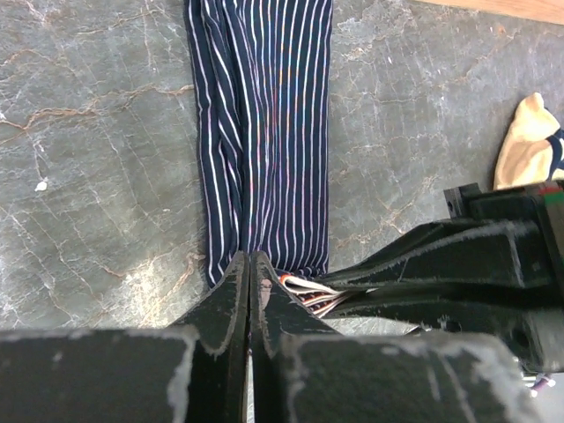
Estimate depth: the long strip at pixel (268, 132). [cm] 23.1 centimetres
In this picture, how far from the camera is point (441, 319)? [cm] 17.5 centimetres
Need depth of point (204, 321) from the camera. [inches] 3.2 inches
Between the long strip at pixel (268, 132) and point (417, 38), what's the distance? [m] 0.191 metres
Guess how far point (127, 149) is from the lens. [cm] 18.2 centimetres
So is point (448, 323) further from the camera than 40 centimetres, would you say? no
